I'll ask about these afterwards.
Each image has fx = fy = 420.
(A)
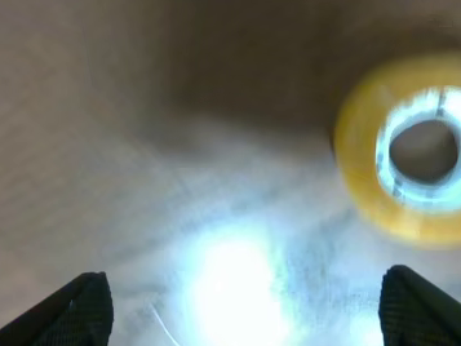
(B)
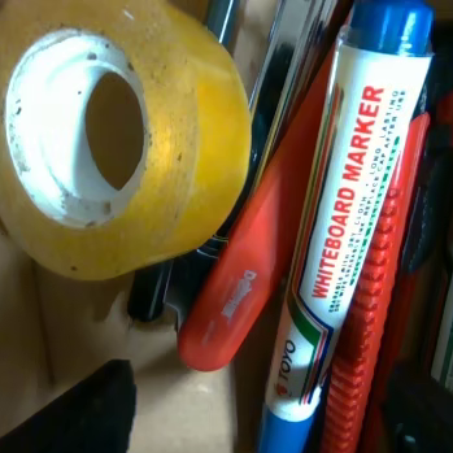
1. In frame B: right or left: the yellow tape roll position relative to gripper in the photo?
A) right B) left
B
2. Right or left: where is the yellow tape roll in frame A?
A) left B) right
B
